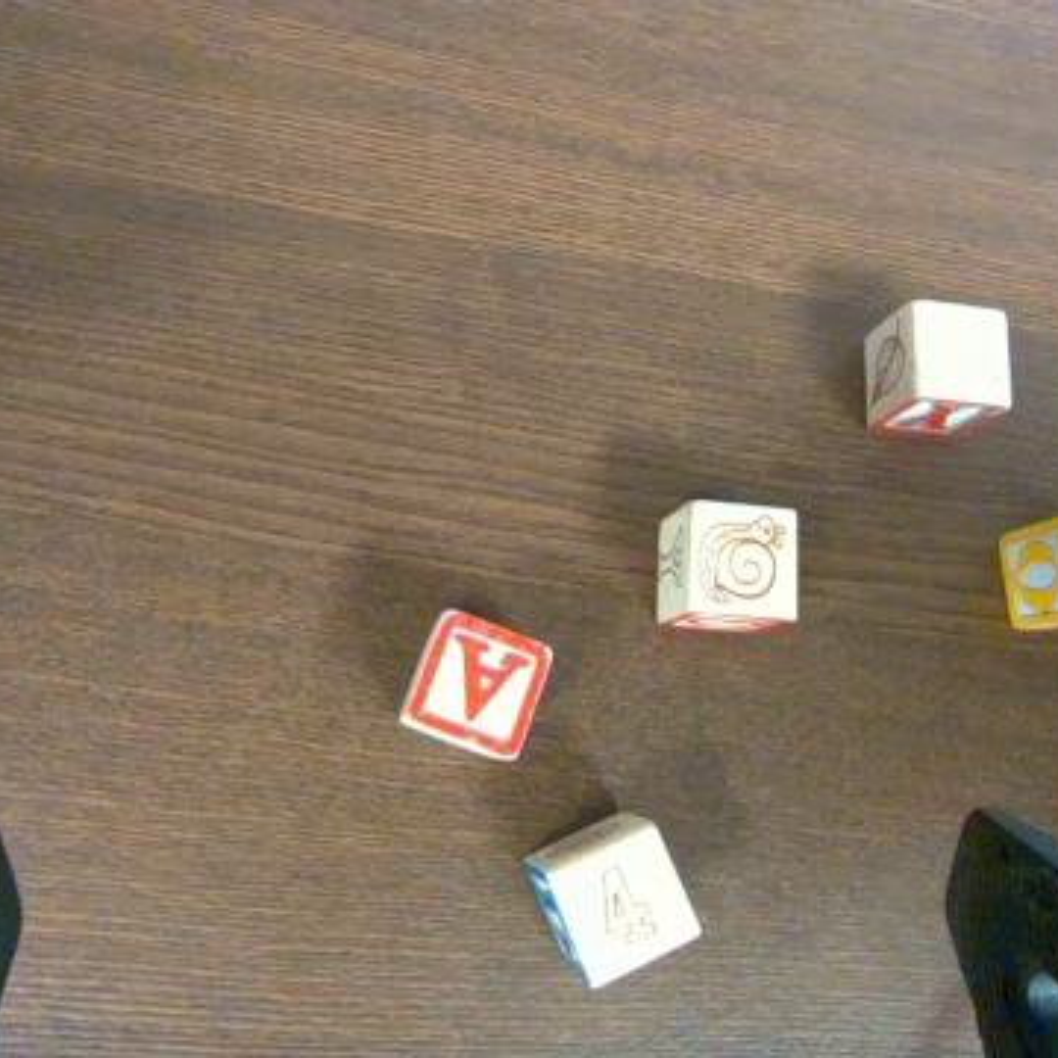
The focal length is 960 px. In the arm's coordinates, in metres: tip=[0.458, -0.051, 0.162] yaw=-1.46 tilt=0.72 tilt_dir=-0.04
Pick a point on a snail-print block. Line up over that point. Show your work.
Snail-print block: pixel (727, 542)
Where the gripper would land: (403, 809)
Offset right in the picture ≈ 0.084 m
Offset up in the picture ≈ 0.071 m
Picture right, in the arm's axes = (cos(yaw), sin(yaw)) = (cos(-1.46), sin(-1.46)) = (0.111, -0.994)
Picture up, in the arm's axes = (-sin(yaw), cos(yaw)) = (0.994, 0.111)
Move = offset right × picture right + offset up × picture up = 0.084 × (0.111, -0.994) + 0.071 × (0.994, 0.111) = (0.080, -0.076) m
Target = tip + move = (0.458, -0.051) + (0.080, -0.076) = (0.538, -0.127) m
Length of the move = √(0.080² + (-0.076)²) = 0.110 m
Lined up already (within 0.02 m)? 0.110 ≥ 0.02, so no
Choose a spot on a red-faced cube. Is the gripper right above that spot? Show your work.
Red-faced cube: pixel (477, 686)
Where the gripper would land: (403, 809)
Offset right in the picture ≈ 0.017 m
Offset up in the picture ≈ 0.031 m
Picture right, in the arm's axes = (cos(yaw), sin(yaw)) = (cos(-1.46), sin(-1.46)) = (0.111, -0.994)
Picture up, in the arm's axes = (-sin(yaw), cos(yaw)) = (0.994, 0.111)
Move = offset right × picture right + offset up × picture up = 0.017 × (0.111, -0.994) + 0.031 × (0.994, 0.111) = (0.033, -0.013) m
Target = tip + move = (0.458, -0.051) + (0.033, -0.013) = (0.491, -0.064) m
Length of the move = √(0.033² + (-0.013)²) = 0.035 m
Lined up (within 0.02 m)? 0.035 ≥ 0.02, so no
